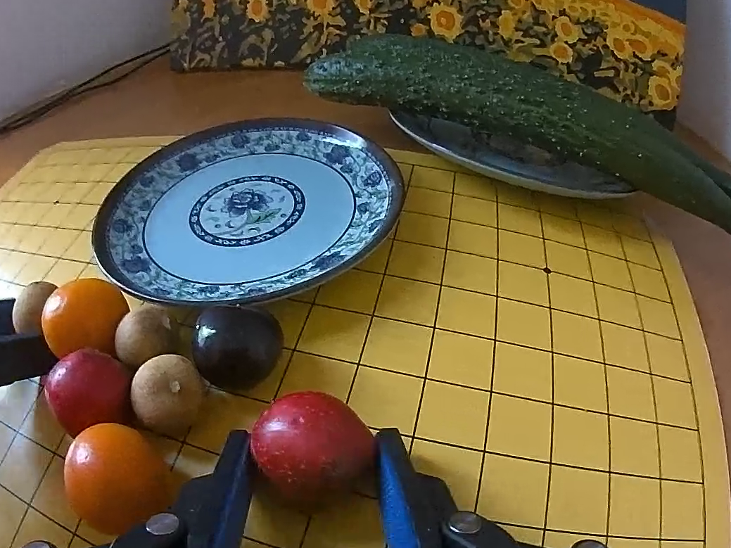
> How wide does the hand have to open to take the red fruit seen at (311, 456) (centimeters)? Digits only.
2.8
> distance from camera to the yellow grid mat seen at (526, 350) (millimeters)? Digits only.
149
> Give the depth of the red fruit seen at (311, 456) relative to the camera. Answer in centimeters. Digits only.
10.0
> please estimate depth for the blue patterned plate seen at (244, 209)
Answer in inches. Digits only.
8.0
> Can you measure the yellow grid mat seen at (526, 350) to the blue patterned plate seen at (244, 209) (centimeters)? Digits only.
14.2
